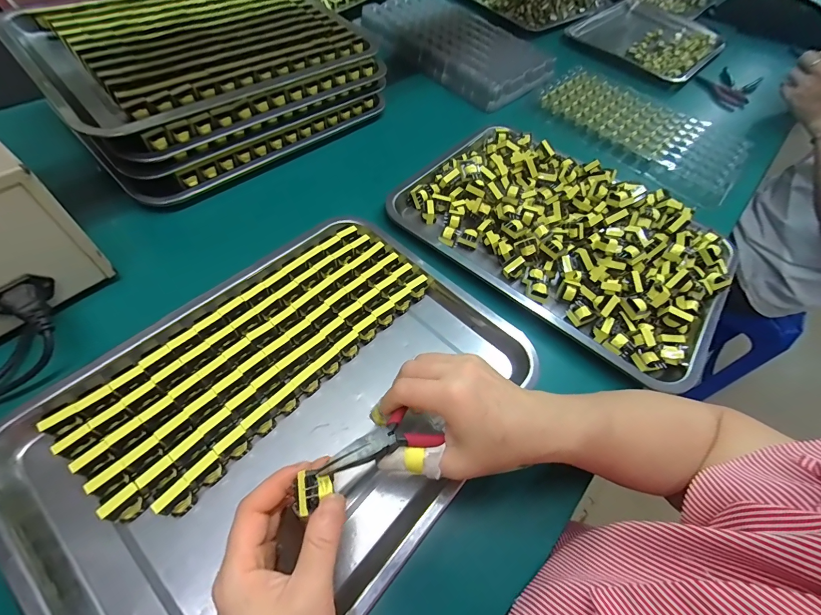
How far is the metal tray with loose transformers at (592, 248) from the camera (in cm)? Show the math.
Endpoints: (401, 184), (701, 380)
Real size: about 44.9 cm
Apparent size = sqrt((701 - 401)^2 + (380 - 184)^2) = 358 px
Focal length: about 370 px
Depth = focal length * real size / apparent size = 370 * 44.9 / 358 = 46.4 cm
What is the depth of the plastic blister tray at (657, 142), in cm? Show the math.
Endpoints: (547, 86), (735, 180)
Real size: about 37.5 cm
Apparent size = sqrt((735 - 547)^2 + (180 - 86)^2) = 210 px
Depth = focal length * real size / apparent size = 370 * 37.5 / 210 = 66.1 cm
